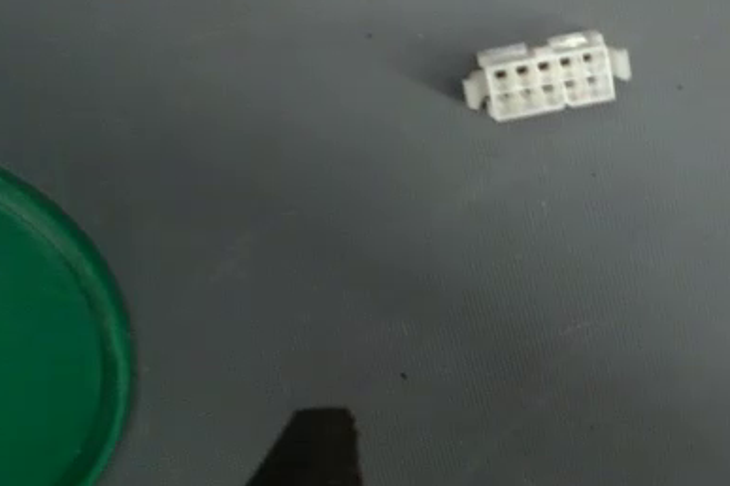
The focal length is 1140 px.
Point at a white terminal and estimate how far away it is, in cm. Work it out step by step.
Pixel: (570, 70)
Edges: (465, 91), (628, 60)
Apparent span = sqrt((628 - 465)^2 + (91 - 60)^2) = 166 px
Real span: about 3.1 cm
Distance = focal length * real span / apparent span = 1140 * 3.1 / 166 = 21.3 cm
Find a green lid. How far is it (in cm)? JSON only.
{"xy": [25, 372], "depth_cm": 22.7}
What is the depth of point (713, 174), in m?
0.232
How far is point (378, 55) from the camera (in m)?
0.222
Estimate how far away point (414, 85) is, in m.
0.223
